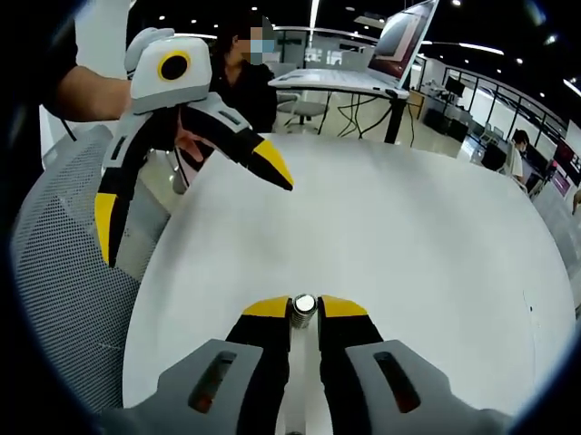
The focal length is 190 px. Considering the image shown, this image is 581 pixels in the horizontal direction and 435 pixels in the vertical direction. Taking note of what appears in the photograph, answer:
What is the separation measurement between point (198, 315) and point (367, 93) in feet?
1.347

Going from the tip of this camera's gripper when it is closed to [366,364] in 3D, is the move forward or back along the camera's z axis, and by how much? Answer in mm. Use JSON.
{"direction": "back", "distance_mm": 82}

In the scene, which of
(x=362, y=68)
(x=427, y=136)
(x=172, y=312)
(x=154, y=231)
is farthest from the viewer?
(x=362, y=68)

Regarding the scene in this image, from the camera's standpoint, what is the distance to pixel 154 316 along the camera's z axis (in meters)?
0.132

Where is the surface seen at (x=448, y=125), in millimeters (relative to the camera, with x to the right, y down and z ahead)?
(3583, -2148, 3206)

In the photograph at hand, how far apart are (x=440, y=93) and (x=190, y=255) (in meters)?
5.700

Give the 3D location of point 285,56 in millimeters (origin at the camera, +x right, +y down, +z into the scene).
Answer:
(-348, -4135, 3757)

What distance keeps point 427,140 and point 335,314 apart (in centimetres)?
397.6

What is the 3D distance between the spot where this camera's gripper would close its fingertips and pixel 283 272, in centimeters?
6.2

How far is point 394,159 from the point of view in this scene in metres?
0.374

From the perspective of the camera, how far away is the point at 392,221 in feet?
0.787

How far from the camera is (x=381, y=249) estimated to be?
207 mm

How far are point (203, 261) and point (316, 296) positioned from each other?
0.123 meters

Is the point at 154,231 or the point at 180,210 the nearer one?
the point at 154,231

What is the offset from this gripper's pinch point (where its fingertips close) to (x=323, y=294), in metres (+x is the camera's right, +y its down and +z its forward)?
(0.019, 0.013, 0.043)

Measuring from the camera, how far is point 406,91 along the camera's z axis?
0.869ft

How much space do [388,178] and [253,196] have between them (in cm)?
23.7

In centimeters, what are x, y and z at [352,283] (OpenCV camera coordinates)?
(5.3, 6.8, 17.7)

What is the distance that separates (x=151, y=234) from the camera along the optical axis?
19.6cm

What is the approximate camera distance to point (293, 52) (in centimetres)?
367.3

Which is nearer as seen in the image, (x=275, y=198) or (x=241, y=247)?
(x=241, y=247)

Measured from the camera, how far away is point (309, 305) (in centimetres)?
11.5

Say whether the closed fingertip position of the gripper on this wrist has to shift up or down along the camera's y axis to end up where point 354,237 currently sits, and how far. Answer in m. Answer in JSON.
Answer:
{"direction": "up", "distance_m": 0.035}

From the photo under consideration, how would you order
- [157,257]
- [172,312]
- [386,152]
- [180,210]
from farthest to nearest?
[386,152]
[180,210]
[157,257]
[172,312]

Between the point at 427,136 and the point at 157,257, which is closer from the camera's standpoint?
the point at 157,257

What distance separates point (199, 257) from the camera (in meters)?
0.188

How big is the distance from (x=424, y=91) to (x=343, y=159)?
17.403 ft
